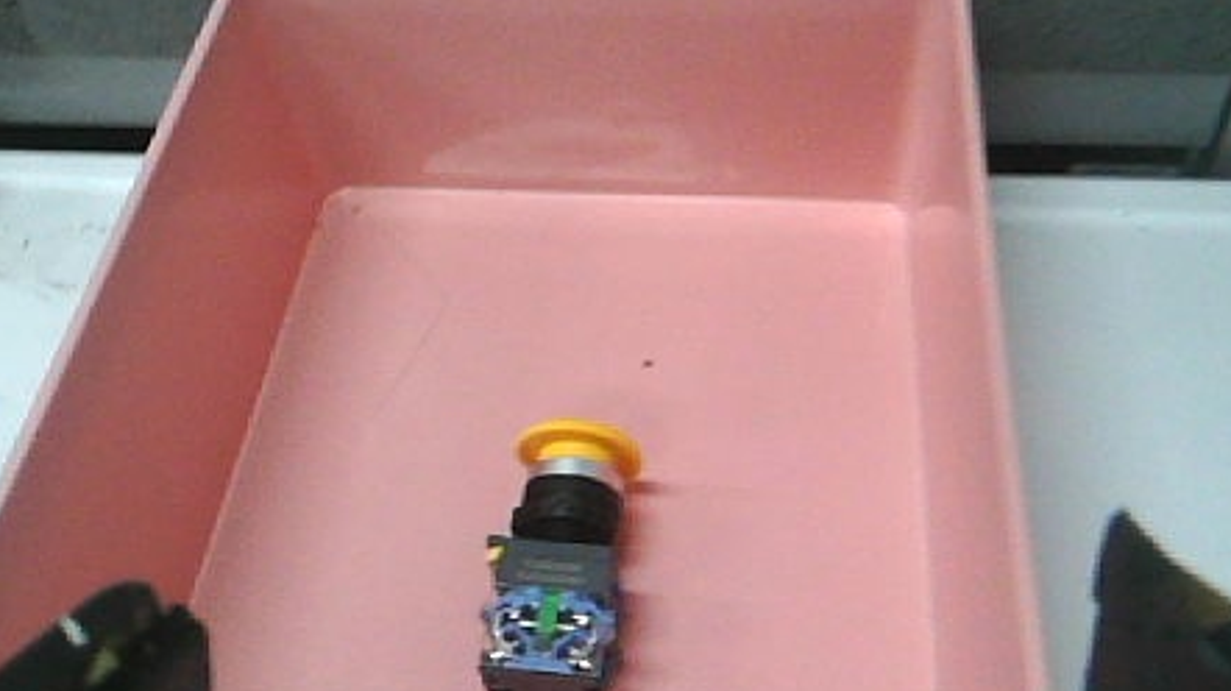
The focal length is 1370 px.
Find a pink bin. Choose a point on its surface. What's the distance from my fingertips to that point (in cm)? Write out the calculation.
Where the fingertips would meet: at (644, 673), depth ≈ 11.7 cm
Pink bin: at (455, 204), depth ≈ 51.5 cm
Ahead = object depth − fingertip depth = 51.5 − 11.7 = 39.8 cm
Right of the fingertips ≈ -6.1 cm
Down from the fingertips ≈ -6.6 cm
Total distance = √(ahead² + right² + down²) = √(39.8² + (-6.1)² + (-6.6)²) = 40.8 cm
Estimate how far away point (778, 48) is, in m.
0.454
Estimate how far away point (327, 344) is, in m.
0.478
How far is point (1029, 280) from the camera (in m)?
0.479
